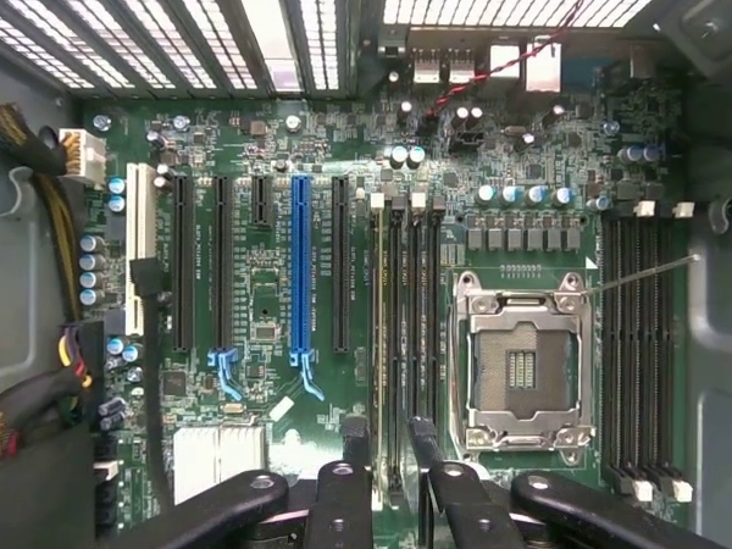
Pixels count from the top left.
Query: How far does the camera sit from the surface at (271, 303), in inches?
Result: The distance between the lens and the surface at (271, 303) is 10 in.
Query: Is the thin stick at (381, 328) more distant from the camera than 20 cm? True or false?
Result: true
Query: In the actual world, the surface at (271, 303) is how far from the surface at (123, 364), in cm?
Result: The distance of the surface at (271, 303) from the surface at (123, 364) is about 8 cm.
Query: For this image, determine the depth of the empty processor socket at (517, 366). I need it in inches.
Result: Seen from the camera, the empty processor socket at (517, 366) lies at a depth of 10 in.
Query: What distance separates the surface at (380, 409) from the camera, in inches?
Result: In this image, the depth of the surface at (380, 409) is roughly 10 in.
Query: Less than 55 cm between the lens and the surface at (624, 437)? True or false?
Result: true
